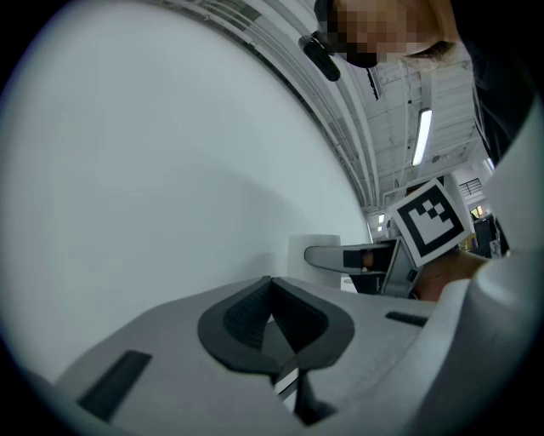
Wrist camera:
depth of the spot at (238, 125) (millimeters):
246
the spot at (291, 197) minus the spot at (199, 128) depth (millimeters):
161
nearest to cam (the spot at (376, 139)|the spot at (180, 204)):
spot at (180, 204)
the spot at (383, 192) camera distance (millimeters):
2856
